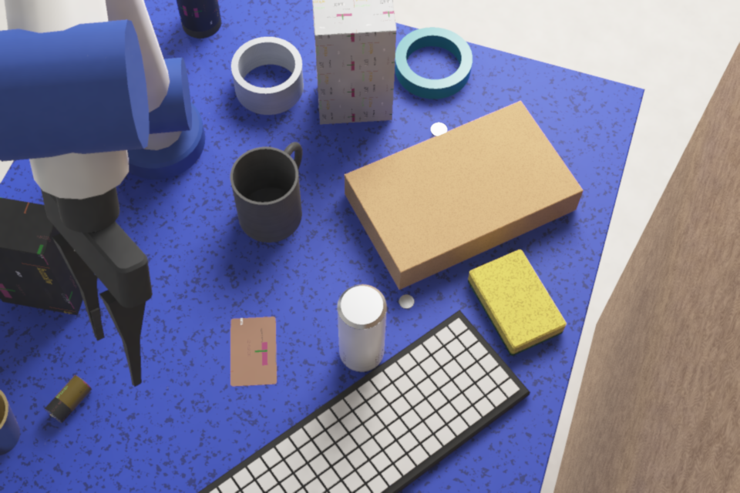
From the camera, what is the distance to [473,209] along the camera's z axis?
4.136 feet

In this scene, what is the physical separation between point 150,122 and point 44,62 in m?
0.569

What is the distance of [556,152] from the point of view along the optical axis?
4.458 ft

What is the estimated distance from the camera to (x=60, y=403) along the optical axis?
3.818 ft

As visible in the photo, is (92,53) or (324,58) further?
(324,58)

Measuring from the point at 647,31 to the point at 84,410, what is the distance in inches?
67.96

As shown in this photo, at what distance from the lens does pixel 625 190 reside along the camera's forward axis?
2.221m

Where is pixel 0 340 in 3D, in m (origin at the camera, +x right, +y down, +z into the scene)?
(-0.440, 0.111, 1.227)

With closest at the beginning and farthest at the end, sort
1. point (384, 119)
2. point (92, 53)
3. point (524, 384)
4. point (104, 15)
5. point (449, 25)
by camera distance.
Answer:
point (92, 53) < point (104, 15) < point (524, 384) < point (384, 119) < point (449, 25)

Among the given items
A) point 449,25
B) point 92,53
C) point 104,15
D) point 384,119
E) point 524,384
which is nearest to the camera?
point 92,53

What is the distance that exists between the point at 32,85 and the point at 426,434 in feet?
2.113

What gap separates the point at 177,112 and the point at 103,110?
55.8cm

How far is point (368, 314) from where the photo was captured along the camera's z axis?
110.0 cm

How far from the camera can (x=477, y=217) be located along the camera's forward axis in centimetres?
125.6

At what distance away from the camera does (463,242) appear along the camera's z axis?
1.239 metres

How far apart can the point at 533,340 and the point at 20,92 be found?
27.92 inches

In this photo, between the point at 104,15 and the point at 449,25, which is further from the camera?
the point at 449,25

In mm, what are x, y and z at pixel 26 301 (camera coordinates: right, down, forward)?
(-410, 66, 1233)

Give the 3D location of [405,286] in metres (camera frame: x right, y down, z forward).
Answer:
(0.043, 0.049, 1.261)

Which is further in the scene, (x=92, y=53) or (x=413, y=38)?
(x=413, y=38)

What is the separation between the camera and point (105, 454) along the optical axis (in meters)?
1.163

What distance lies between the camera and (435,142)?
1.306 metres

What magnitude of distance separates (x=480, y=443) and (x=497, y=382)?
7.2 centimetres
